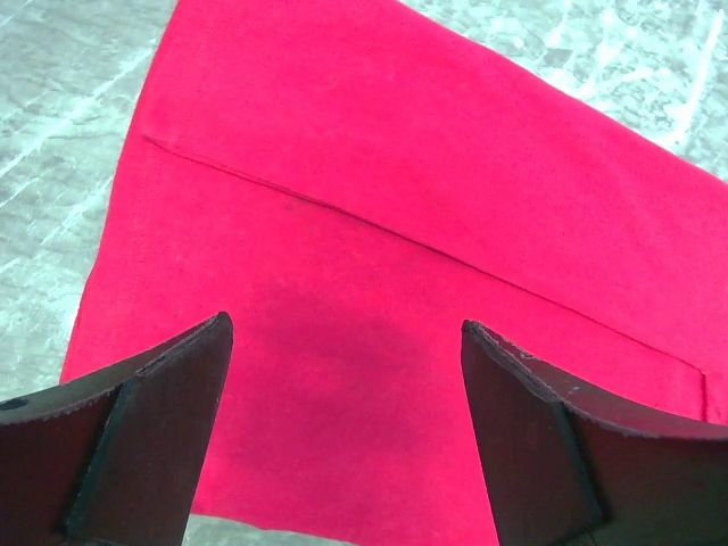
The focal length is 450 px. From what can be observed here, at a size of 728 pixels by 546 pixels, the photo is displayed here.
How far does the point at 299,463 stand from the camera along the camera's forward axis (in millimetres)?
273

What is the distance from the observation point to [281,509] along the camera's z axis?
27.2 cm

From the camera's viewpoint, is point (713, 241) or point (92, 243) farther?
point (713, 241)

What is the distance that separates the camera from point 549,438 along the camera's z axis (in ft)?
0.258

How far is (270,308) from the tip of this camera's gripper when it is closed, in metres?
0.122

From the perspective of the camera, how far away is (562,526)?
0.075m

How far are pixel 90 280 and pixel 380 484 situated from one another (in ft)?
0.695

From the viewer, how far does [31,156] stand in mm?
228

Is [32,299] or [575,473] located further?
[32,299]

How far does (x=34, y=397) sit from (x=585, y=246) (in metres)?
0.312

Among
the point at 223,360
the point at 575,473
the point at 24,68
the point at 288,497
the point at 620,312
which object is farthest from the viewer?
the point at 620,312

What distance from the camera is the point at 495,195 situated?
11.28 inches

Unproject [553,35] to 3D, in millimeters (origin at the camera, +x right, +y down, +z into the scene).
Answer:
(128, -161, 295)

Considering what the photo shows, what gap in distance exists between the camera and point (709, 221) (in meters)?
0.329

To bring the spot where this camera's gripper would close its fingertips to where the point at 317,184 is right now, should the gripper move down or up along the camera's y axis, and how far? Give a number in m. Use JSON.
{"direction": "up", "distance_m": 0.071}

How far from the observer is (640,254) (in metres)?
0.316

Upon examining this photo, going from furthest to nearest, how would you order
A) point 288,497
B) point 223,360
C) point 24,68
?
point 288,497
point 24,68
point 223,360

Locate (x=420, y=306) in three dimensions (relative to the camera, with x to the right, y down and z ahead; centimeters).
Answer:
(3.7, 1.9, 28.3)

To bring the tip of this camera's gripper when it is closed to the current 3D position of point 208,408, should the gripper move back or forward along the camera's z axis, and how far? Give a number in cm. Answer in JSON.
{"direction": "back", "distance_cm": 2.0}

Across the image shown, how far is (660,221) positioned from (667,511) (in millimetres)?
327

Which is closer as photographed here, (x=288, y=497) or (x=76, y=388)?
(x=76, y=388)

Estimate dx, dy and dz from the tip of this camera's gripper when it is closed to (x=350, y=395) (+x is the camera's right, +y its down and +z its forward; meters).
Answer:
(-0.001, 0.057, 0.128)

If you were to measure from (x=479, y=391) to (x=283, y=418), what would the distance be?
0.171m

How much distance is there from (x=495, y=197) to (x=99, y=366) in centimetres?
25.5

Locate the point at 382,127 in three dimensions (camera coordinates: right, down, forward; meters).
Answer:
(0.012, -0.089, 0.267)

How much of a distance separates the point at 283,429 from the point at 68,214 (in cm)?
17.0

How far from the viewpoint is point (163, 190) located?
0.243 metres
